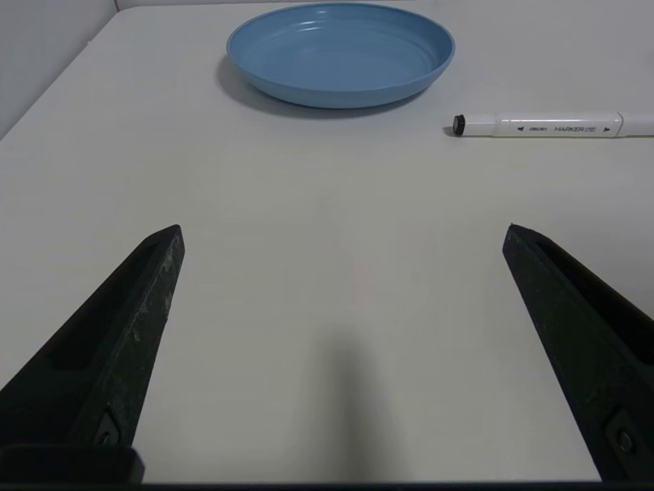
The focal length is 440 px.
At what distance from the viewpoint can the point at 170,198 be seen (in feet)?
0.915

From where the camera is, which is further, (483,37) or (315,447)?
(483,37)

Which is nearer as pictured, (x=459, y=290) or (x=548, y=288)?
(x=548, y=288)

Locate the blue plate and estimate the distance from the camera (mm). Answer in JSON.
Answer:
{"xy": [340, 53], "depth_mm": 427}

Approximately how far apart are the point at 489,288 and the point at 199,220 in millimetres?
169

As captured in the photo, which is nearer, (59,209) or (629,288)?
(629,288)

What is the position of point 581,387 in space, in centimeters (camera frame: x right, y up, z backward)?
(5.2, -2.9, -9.1)

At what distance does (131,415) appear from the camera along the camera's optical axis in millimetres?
82

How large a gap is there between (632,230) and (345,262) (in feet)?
0.547

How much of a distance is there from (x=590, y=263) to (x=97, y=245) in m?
0.276

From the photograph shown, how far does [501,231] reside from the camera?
0.257 m

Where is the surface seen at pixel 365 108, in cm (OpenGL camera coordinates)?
(3.1, 11.1, -35.9)

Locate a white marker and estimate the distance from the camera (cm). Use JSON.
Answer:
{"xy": [561, 125], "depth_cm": 31.9}

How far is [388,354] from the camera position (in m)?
0.200

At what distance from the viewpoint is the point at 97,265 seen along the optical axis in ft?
0.783

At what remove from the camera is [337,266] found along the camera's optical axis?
238 millimetres

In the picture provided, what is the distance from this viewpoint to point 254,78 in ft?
1.153

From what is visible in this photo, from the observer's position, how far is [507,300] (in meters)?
0.222

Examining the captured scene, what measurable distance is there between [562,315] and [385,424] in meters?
0.102
